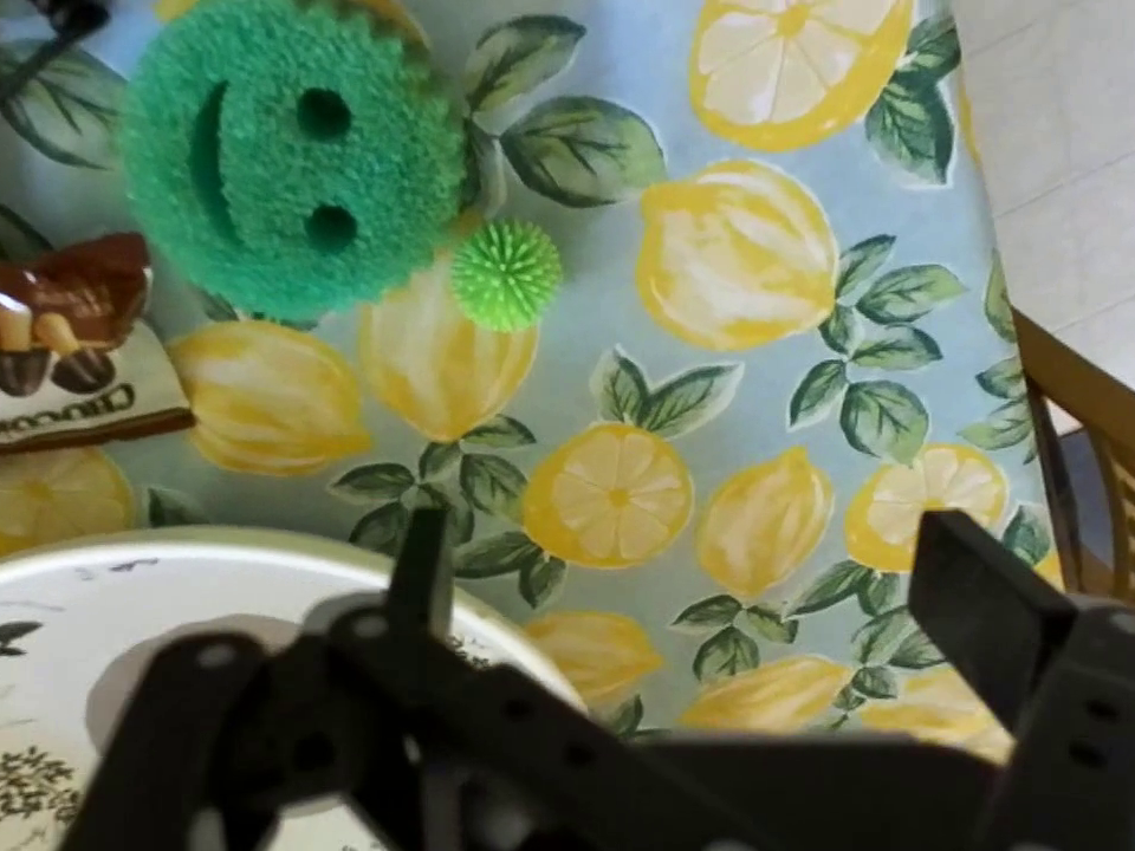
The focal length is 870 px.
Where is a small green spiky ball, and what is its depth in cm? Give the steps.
Pixel: (507, 275)
Endpoints: (466, 315), (546, 235)
Apparent size = sqrt((546 - 466)^2 + (315 - 235)^2) = 113 px
True size: about 3.8 cm
Distance from the camera = focal length * true size / apparent size = 870 * 3.8 / 113 = 29.3 cm
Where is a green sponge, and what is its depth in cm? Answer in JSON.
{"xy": [285, 166], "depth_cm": 25.1}
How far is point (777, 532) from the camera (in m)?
0.402
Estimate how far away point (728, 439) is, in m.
0.368
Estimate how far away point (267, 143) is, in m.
0.248
